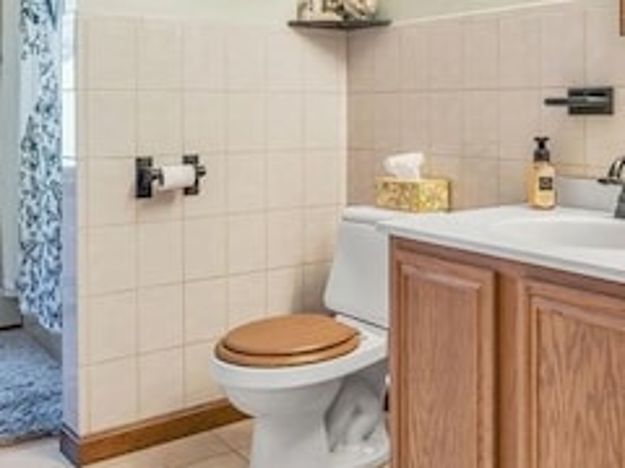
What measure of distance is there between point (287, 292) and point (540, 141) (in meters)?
1.16

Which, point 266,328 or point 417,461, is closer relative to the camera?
point 417,461

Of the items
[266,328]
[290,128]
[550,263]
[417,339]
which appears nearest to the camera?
[550,263]

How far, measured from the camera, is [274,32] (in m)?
2.62

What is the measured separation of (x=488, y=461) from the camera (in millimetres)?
1613

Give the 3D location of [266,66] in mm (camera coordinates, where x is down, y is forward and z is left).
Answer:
(-600, 2622, 156)

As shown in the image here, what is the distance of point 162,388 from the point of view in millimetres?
2615

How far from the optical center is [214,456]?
2519 mm

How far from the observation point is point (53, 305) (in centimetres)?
306

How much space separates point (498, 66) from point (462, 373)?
962 millimetres

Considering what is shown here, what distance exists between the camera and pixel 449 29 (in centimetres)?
230

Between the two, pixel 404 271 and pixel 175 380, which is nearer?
pixel 404 271

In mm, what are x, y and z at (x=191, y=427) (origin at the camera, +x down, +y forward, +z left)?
(622, 2678, 388)

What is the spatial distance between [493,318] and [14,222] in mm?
2561

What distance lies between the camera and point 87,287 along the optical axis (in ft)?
7.95

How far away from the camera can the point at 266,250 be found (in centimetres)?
273

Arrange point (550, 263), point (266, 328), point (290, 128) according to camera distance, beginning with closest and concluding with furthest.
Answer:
point (550, 263), point (266, 328), point (290, 128)

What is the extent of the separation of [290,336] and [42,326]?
5.29 ft

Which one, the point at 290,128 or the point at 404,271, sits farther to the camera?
the point at 290,128

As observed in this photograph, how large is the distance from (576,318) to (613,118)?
0.71 meters

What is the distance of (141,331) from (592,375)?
5.15 feet

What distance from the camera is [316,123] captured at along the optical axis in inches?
109

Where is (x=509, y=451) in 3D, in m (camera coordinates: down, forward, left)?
(0.43, 1.59, -0.41)
